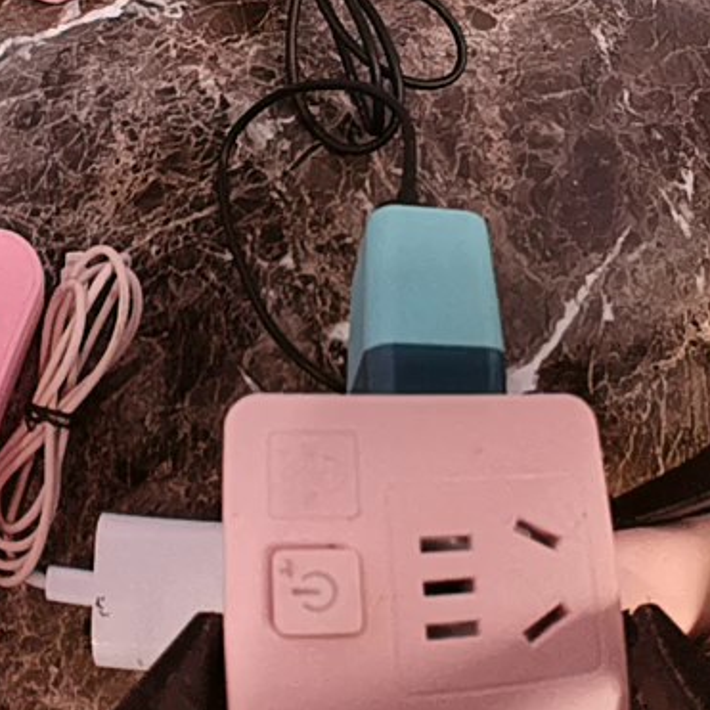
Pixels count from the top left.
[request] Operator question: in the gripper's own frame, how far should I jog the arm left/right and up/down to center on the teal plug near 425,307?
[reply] It's 0.2 centimetres left and 3.7 centimetres up.
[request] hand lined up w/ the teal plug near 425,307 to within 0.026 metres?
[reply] no
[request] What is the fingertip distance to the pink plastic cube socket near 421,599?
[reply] 1.6 centimetres from the fingertips.
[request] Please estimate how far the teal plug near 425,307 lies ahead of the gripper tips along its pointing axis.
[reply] Estimated 4.8 centimetres.
